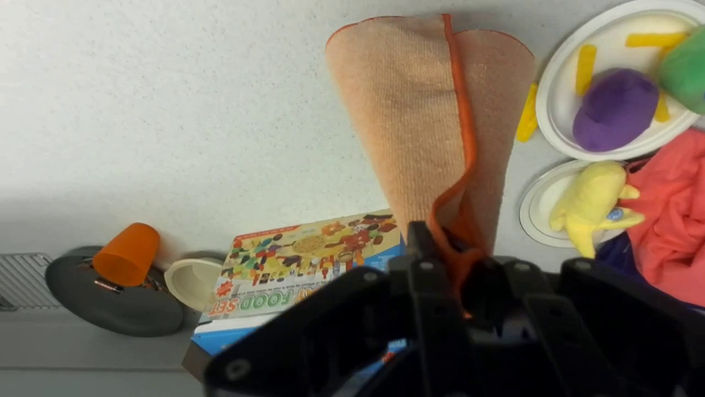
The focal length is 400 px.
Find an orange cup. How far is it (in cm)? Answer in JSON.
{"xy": [128, 255], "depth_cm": 60.6}
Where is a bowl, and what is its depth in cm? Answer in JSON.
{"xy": [193, 281], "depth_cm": 72.5}
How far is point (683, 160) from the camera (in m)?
0.456
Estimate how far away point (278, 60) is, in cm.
46.4
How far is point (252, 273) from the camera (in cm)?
58.5
